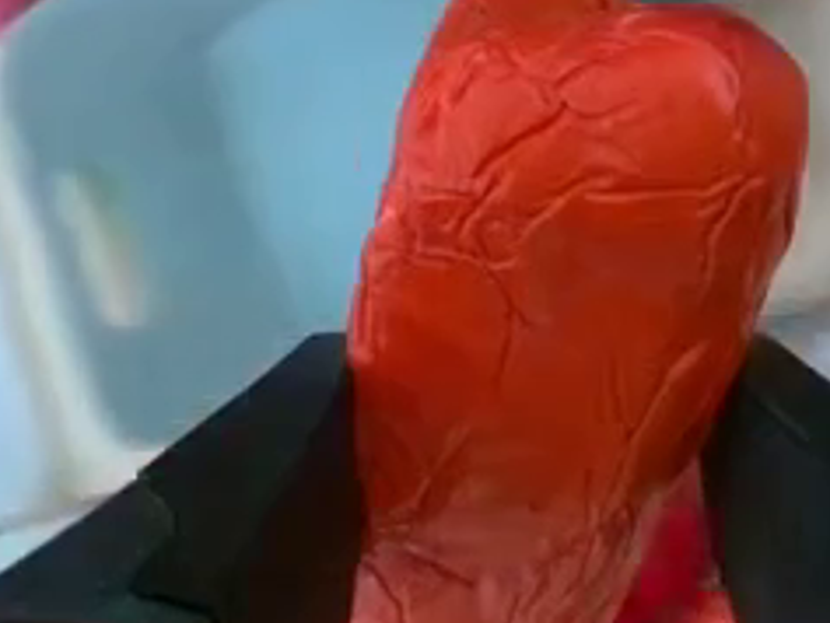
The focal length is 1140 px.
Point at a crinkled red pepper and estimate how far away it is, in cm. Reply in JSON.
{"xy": [565, 309], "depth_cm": 8.9}
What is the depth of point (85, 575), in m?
0.063
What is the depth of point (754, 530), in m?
0.089
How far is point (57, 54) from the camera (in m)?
0.361
